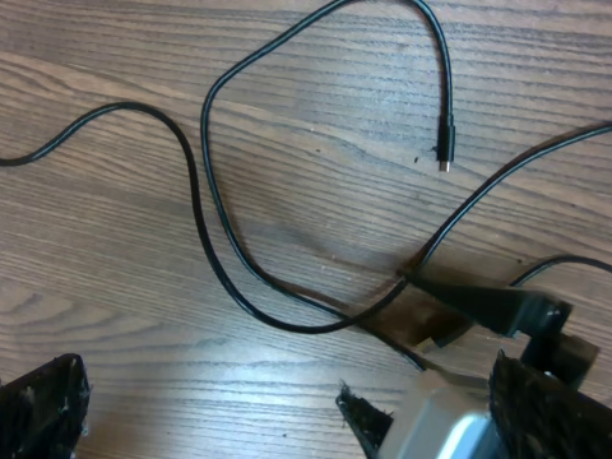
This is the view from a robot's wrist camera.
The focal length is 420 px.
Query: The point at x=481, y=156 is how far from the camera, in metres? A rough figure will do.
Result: 0.28
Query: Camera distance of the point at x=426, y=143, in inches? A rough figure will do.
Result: 11
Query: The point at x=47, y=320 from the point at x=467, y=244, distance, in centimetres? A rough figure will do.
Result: 31
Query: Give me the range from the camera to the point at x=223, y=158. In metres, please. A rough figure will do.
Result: 0.28
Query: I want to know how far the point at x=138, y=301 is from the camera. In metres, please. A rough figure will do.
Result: 0.30
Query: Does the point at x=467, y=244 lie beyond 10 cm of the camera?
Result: yes
